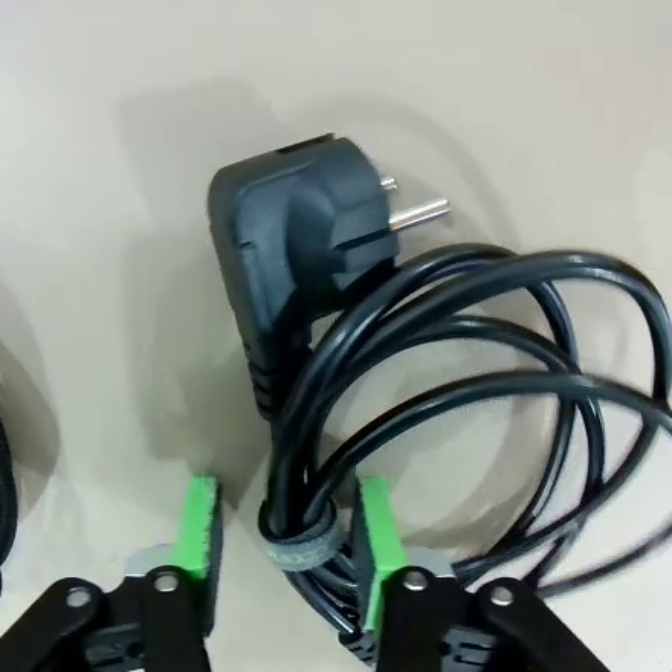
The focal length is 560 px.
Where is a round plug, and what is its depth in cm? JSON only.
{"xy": [301, 229], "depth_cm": 10.2}
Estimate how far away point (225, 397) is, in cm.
14.7
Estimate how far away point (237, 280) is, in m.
0.108
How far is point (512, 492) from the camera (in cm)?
16.9
